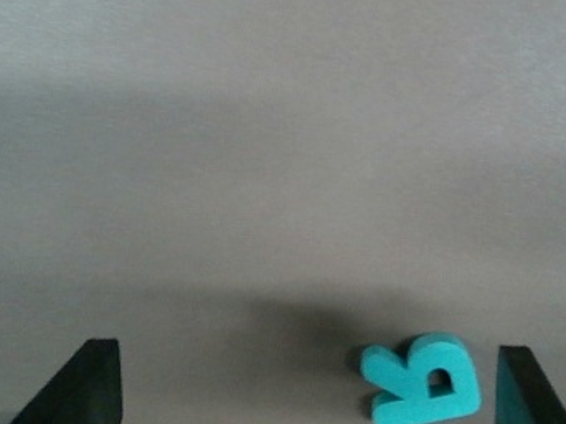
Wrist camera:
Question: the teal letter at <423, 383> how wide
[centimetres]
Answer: 3.0 centimetres

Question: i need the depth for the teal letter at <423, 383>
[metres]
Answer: 0.197 metres

